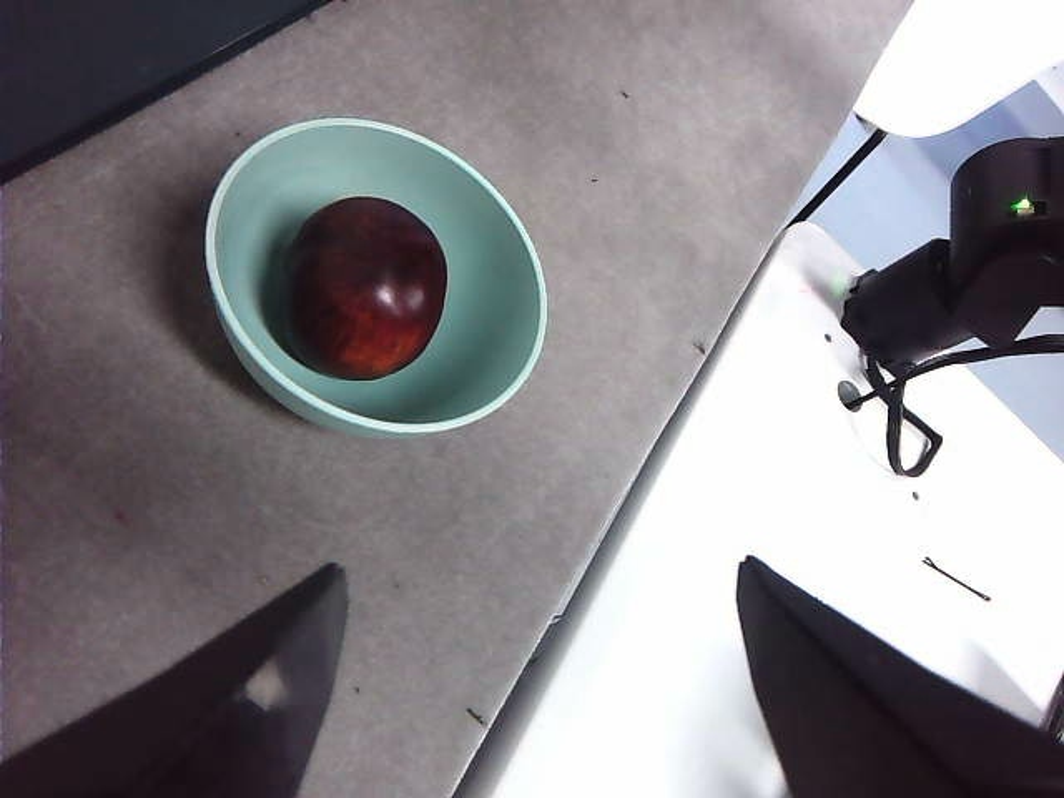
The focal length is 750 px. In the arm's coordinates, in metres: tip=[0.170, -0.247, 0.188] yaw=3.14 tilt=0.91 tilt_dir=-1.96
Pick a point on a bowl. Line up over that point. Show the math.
Bowl: pixel (482, 275)
Where the gripper would land: (332, 689)
Offset right in the image ≈ 0.035 m
Offset up in the image ≈ 0.158 m
Image right, in the arm's axes = (cos(yaw), sin(yaw)) = (cos(3.14), sin(3.14)) = (-1.000, 0.002)
Image up, in the arm's axes = (-sin(yaw), cos(yaw)) = (-0.002, -1.000)
Move = offset right · image right + offset up · image up = 0.035 · (-1.000, 0.002) + 0.158 · (-0.002, -1.000) = (-0.035, -0.158) m
New position = tip + move = (0.170, -0.247) + (-0.035, -0.158) = (0.135, -0.405) m
Length of the move = √((-0.035)² + (-0.158)²) = 0.162 m
Lined up before the move (within 0.02 m)? 0.162 ≥ 0.02, so no
